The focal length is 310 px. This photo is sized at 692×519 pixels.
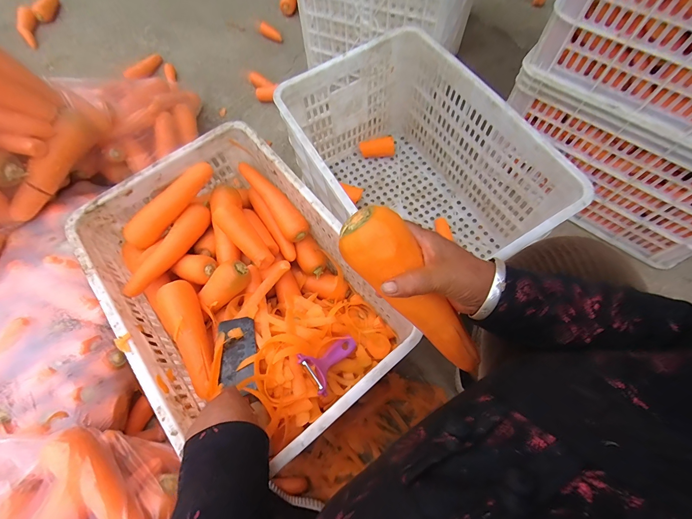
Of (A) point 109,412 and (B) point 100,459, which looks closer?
(B) point 100,459

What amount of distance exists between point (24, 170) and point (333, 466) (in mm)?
758

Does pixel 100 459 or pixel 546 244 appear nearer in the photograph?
pixel 546 244

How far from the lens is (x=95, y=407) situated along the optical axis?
1.737 feet

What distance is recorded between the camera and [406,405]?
2.081ft

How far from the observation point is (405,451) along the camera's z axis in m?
0.224

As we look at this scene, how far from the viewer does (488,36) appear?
0.819m

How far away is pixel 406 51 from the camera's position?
64.1cm

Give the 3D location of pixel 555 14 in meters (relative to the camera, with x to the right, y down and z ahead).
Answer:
(0.322, -0.378, 0.484)

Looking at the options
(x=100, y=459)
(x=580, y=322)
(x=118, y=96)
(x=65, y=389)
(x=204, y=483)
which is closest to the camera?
(x=580, y=322)

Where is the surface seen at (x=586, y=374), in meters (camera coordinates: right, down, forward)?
(0.153, 0.073, 0.201)

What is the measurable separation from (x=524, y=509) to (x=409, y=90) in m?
0.750

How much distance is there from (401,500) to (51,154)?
2.427ft

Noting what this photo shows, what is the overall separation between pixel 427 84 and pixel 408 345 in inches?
21.28

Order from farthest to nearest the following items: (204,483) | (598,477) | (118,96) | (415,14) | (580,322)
(118,96) → (415,14) → (204,483) → (580,322) → (598,477)

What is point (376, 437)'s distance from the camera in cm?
61.9

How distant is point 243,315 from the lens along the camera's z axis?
0.547 metres

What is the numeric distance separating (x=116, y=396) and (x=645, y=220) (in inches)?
40.35

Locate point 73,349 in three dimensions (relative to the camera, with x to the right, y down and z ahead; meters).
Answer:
(-0.456, 0.151, 0.526)

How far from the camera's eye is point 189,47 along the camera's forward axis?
97.0 cm

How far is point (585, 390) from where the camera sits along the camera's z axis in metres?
0.191

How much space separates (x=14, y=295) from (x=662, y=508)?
0.776 m

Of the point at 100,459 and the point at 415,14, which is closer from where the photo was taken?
the point at 100,459
